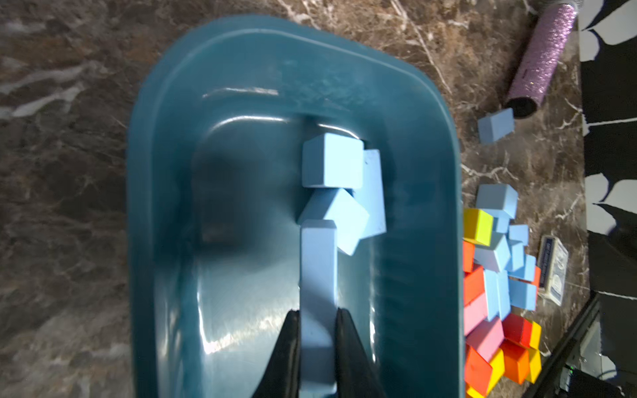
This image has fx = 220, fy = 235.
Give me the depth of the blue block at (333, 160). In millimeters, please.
134 millimeters
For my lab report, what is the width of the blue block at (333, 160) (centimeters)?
4.0 centimeters
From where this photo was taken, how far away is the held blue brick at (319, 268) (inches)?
3.4 inches
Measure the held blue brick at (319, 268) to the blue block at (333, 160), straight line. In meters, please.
0.067 meters
